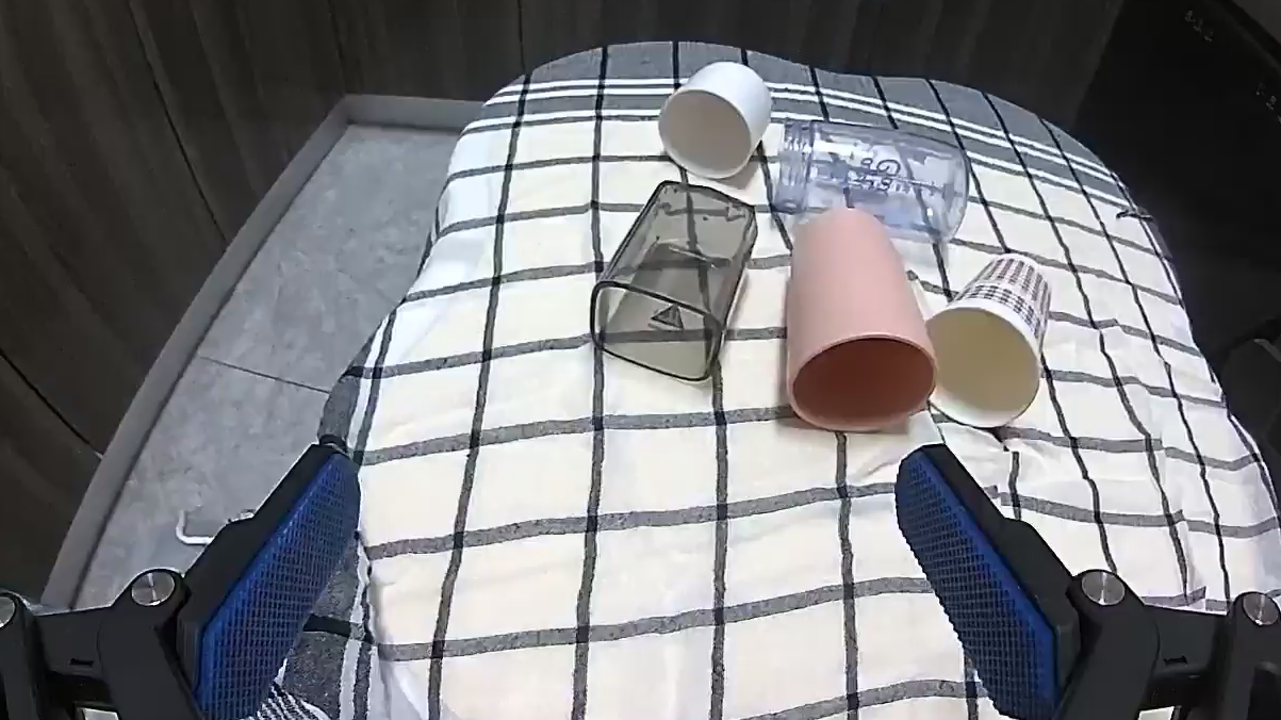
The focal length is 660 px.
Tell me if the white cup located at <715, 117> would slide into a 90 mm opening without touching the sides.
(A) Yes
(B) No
(A)
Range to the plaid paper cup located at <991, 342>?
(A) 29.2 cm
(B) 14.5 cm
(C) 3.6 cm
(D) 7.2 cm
(A)
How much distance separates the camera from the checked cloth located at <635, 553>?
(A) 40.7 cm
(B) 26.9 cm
(B)
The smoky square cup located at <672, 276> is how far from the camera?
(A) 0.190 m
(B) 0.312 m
(B)
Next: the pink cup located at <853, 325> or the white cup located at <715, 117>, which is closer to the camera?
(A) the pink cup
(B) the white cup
(A)
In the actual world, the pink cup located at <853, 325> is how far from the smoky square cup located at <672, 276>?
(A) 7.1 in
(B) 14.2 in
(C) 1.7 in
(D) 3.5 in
(D)
